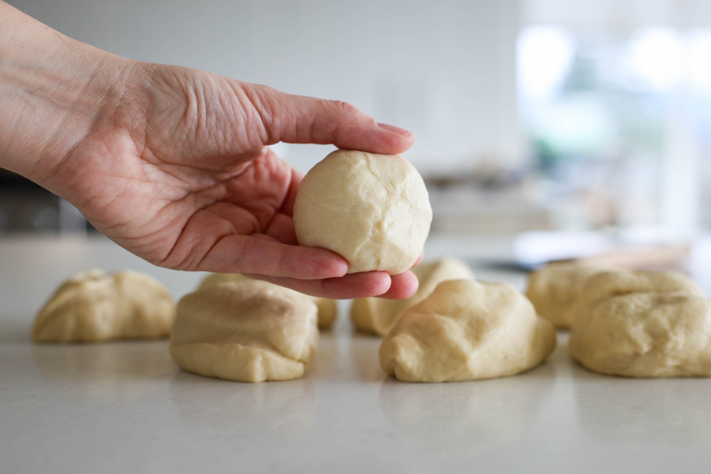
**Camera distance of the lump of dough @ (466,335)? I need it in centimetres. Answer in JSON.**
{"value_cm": 39.2}

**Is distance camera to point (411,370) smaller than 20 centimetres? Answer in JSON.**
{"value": false}

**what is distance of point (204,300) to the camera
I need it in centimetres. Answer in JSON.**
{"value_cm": 41.8}

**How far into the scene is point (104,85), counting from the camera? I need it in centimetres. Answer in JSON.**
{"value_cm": 40.0}

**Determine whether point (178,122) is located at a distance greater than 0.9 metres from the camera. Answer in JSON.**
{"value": false}

